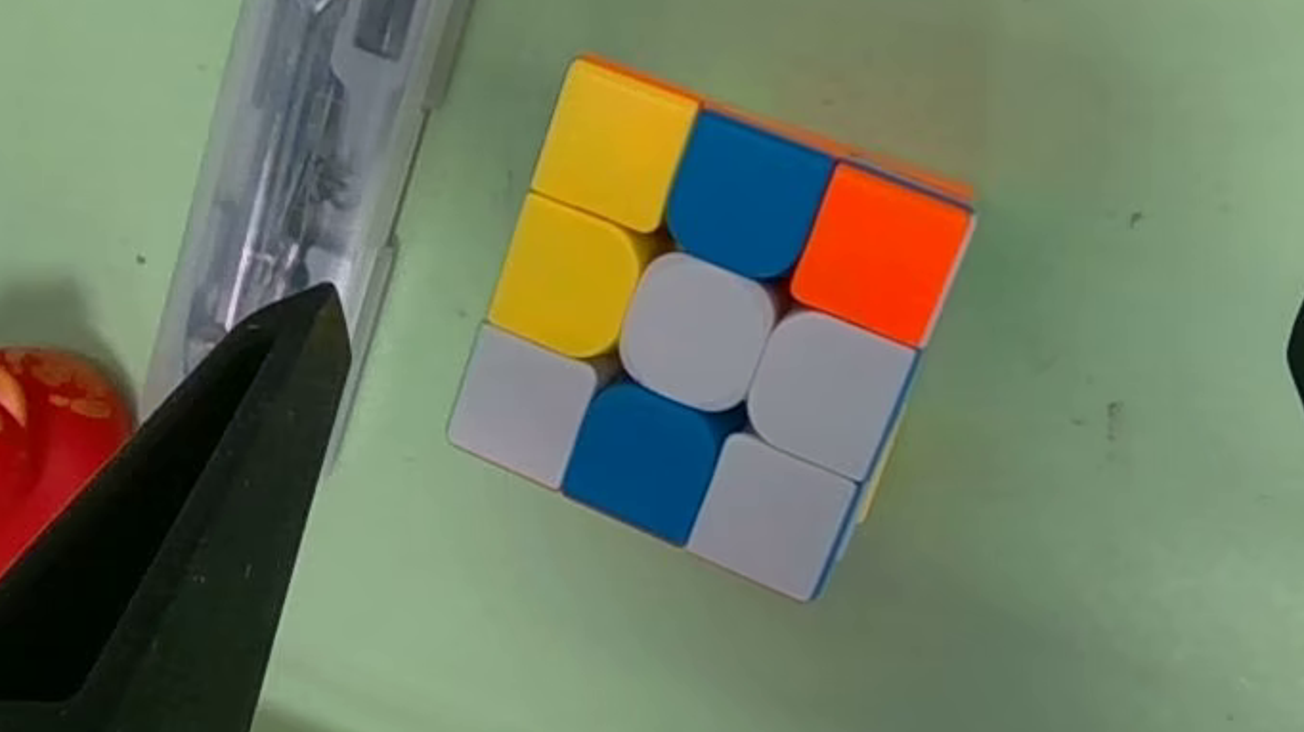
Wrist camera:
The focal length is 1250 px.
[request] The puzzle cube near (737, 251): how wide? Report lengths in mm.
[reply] roughly 58 millimeters
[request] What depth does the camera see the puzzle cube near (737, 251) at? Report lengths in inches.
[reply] roughly 6.4 inches
